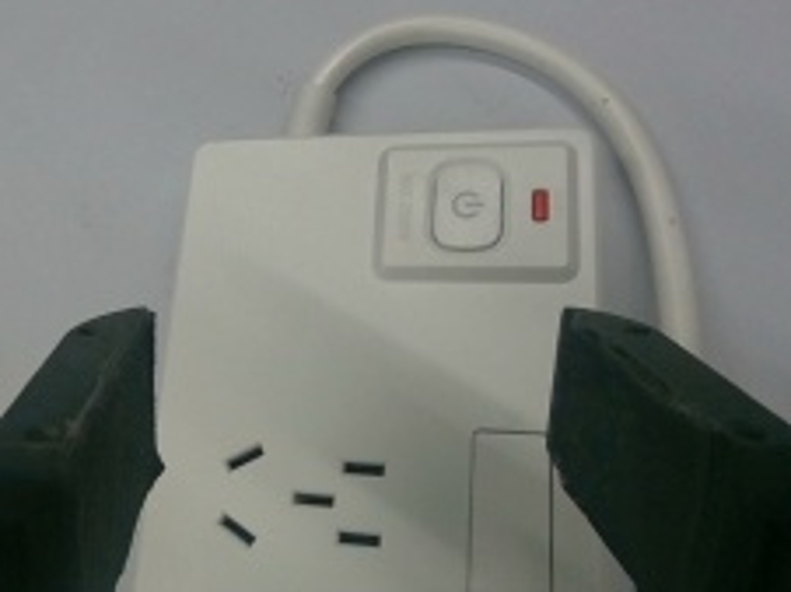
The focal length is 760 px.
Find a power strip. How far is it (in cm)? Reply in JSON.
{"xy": [334, 373], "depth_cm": 14.7}
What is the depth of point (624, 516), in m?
0.08
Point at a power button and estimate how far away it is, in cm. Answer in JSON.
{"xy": [467, 211], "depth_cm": 14.6}
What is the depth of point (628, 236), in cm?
16.3
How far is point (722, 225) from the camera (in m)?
0.16
